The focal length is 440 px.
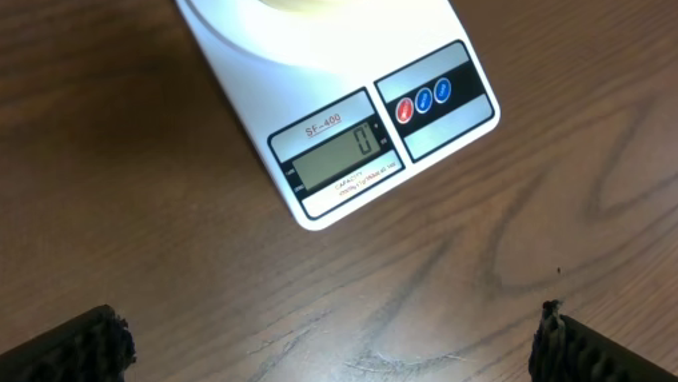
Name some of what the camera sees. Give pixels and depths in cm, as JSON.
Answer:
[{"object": "scale", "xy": [303, 66], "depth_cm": 24.3}]

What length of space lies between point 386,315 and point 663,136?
0.254m

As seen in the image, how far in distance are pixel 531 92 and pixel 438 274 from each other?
146 millimetres

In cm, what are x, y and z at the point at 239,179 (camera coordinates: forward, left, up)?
(26.1, 6.0, 0.7)

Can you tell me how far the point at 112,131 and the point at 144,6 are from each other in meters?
0.079

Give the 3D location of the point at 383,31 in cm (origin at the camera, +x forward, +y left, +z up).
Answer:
(26.0, -2.7, 9.6)

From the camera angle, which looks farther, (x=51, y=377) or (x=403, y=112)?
(x=403, y=112)

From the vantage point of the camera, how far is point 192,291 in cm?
25.0

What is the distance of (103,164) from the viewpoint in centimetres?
24.6

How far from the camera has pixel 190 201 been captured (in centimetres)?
25.4

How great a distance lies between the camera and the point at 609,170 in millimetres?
316

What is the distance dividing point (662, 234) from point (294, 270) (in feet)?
0.896

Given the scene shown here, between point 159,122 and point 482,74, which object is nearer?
point 159,122

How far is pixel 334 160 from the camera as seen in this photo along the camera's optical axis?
0.835 ft

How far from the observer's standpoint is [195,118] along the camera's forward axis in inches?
10.17

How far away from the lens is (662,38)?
1.103 ft

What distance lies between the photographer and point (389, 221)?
0.278 metres

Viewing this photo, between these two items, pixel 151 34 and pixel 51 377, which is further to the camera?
pixel 151 34
